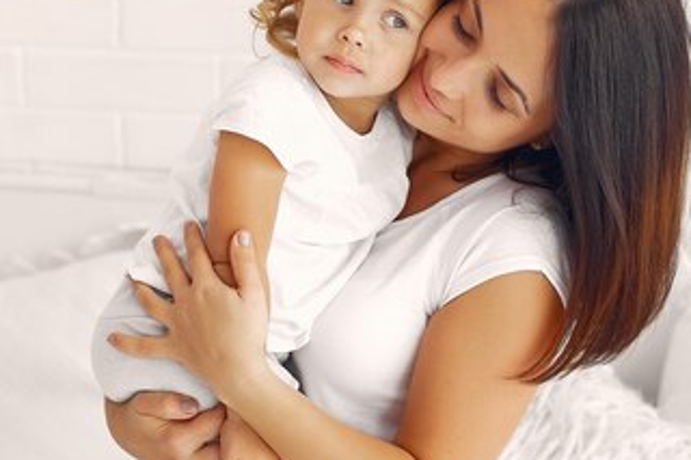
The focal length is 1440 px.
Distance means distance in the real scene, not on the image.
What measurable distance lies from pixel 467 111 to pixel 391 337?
0.22m

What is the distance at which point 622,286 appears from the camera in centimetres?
130

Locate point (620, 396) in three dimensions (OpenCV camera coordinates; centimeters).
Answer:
(36, 22, 188)

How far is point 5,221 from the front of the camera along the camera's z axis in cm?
244

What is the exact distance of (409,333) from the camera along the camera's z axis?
133 centimetres

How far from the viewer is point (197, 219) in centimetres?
134

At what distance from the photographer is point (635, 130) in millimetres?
1287

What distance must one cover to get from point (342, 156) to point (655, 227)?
29 centimetres

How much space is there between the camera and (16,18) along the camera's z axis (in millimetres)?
2382

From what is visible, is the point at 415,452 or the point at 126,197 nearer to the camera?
the point at 415,452

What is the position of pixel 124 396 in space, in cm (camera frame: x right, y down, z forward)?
(-21, 15, 133)

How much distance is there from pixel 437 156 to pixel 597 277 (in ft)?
0.77

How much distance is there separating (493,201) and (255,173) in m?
0.24

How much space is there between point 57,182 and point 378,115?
1.13 meters

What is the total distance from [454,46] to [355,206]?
17 centimetres

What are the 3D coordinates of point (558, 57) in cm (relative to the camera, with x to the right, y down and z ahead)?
(19, -15, 126)

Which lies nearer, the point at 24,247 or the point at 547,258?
the point at 547,258

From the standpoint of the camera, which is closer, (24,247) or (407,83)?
(407,83)

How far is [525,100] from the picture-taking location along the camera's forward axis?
128 cm

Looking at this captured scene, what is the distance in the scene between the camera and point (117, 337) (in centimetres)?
130

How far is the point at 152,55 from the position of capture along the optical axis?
2.34 m
